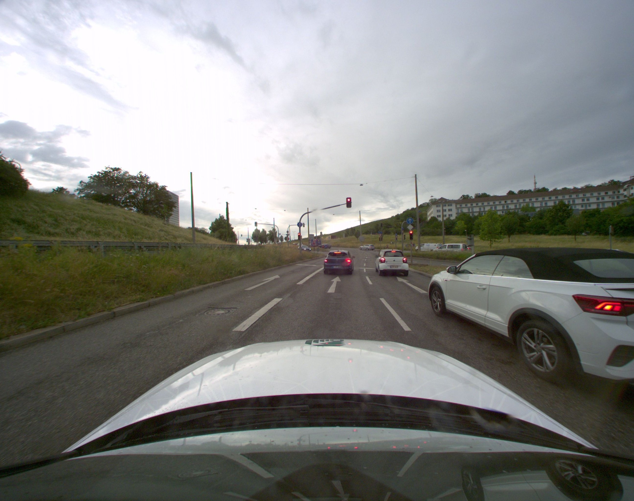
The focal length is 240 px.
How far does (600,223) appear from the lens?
215 feet

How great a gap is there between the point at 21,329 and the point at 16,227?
23.4 m

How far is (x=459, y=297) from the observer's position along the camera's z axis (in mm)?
4442

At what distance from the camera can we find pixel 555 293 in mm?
2632

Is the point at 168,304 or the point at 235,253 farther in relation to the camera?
the point at 235,253

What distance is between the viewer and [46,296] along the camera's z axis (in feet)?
16.4

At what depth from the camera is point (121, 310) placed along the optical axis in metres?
5.73

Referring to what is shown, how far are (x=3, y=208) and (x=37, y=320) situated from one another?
2770 centimetres

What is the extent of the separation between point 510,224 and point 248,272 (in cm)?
6426

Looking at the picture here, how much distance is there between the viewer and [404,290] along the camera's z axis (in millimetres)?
8728

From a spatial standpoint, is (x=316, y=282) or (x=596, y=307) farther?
(x=316, y=282)

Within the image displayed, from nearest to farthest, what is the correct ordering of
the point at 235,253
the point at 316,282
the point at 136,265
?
the point at 136,265
the point at 316,282
the point at 235,253

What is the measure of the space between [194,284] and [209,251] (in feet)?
15.0

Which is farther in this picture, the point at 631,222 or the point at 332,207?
the point at 631,222

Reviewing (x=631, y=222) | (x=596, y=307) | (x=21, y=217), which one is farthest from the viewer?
(x=631, y=222)

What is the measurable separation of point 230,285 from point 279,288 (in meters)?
2.54

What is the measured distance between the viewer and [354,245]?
79.9 meters

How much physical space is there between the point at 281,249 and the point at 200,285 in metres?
15.1

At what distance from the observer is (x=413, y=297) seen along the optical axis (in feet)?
23.9

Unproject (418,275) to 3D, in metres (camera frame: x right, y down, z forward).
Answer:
(5.51, 1.47, 13.46)

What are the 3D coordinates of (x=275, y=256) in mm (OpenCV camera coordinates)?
(-3862, 590, 19699)

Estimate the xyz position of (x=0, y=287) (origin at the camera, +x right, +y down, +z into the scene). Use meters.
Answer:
(-6.43, 0.76, 4.75)

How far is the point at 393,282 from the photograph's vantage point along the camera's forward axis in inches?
430
